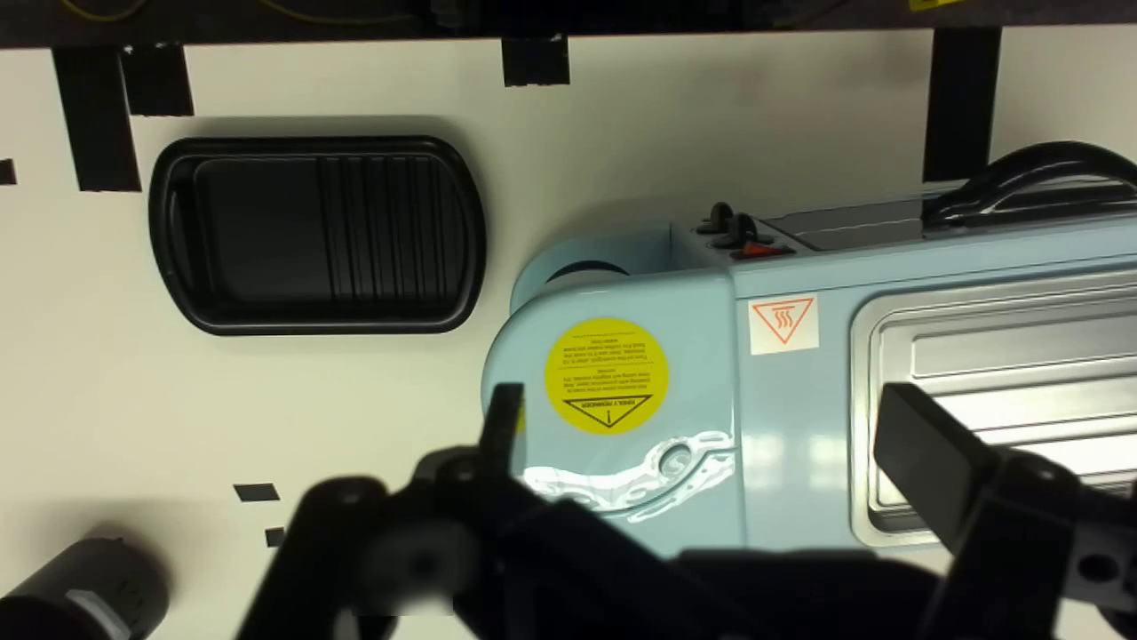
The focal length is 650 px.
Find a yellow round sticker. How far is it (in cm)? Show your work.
Pixel: (606, 377)
Edges: (544, 376), (669, 376)
Apparent size = 669 - 544 = 125 px
Actual size ≈ 6.5 cm
Distance = focal length × actual size / apparent size = 650 × 6.5 / 125 = 33.8 cm
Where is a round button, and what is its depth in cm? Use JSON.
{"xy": [675, 459], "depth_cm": 35.4}
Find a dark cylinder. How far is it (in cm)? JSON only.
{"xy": [98, 582], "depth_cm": 56.6}
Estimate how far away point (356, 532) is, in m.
0.099
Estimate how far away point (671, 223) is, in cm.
51.6
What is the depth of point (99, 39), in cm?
50.1
